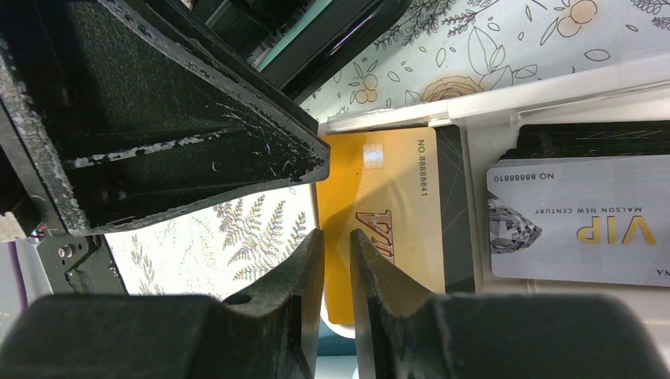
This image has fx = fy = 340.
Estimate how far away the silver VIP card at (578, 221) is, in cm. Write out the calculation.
Real size ~ 5.4 cm
Edge pixels: (578, 160), (578, 280)
Apparent size = 280 - 160 = 120 px
Distance = focal length * real size / apparent size = 340 * 5.4 / 120 = 15.3 cm
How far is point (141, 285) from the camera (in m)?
0.322
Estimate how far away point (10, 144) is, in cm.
8.3
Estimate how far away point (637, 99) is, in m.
0.151
